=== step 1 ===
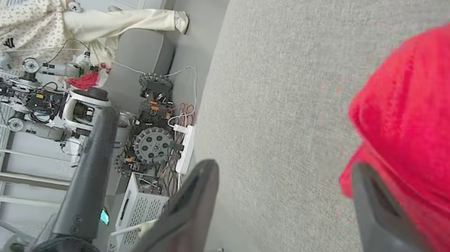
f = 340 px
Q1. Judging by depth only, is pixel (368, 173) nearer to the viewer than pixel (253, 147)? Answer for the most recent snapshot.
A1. yep

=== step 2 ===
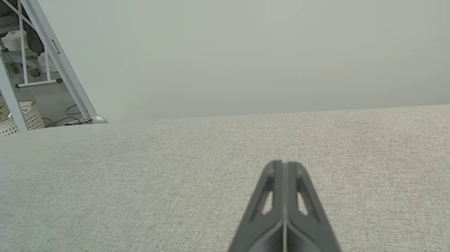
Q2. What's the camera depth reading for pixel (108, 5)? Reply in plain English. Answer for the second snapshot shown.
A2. Seen from the camera, pixel (108, 5) lies at a depth of 75.3 cm.

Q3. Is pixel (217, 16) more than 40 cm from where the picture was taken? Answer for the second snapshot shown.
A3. yep

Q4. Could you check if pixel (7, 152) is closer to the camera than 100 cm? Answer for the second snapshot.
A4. yep

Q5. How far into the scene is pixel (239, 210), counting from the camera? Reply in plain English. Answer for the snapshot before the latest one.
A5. The range from the camera to pixel (239, 210) is 33.3 cm.

